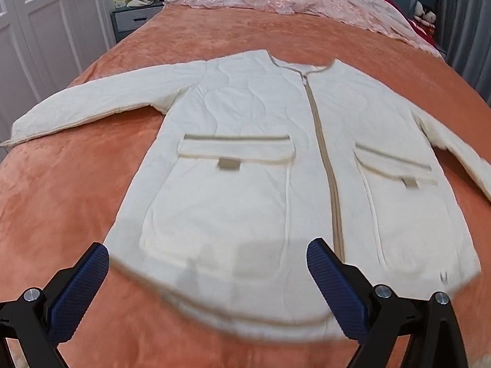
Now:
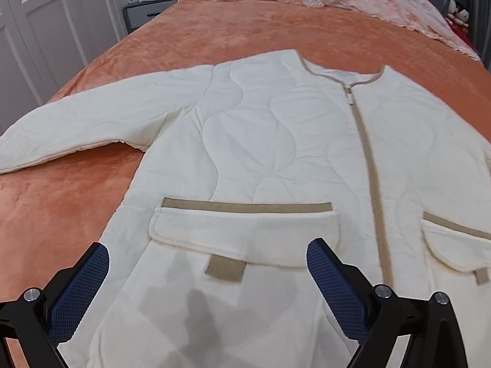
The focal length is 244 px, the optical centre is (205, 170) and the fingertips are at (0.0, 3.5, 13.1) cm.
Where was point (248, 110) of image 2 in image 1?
[233, 88]
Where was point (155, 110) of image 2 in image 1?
[171, 87]
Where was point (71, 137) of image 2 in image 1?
[106, 105]
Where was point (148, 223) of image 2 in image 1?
[176, 148]
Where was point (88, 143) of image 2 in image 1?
[126, 106]
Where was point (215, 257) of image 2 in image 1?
[221, 159]
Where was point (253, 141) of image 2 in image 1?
[238, 105]
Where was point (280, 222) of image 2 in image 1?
[257, 144]
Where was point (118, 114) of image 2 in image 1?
[142, 90]
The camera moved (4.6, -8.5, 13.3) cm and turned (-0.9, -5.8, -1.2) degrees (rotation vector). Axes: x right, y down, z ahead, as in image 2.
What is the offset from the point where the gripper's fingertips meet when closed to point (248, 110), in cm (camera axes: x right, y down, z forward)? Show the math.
Match in image 1: (233, 88)
Lens distortion: too large to triangulate
Depth ≈ 29.8 cm
Right of the camera ≈ 5.5 cm
Down from the camera ≈ -7.5 cm
From the fingertips = (right, down, depth) − fingertips = (5.5, -7.5, 29.8) − (0.0, 3.5, 13.1) = (5.5, -11.0, 16.7) cm
If I closed now, would that point be between the fingertips? no
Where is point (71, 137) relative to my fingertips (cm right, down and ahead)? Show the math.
Match in image 1: (106, 105)
Lens distortion: too large to triangulate
Depth ≈ 29.1 cm
Right of the camera ≈ -18.0 cm
Down from the camera ≈ -4.4 cm
From the fingertips = (right, down, depth) − fingertips = (-18.0, -4.4, 29.1) − (0.0, 3.5, 13.1) = (-18.0, -7.9, 16.0) cm
If I closed now, would that point be between the fingertips? no
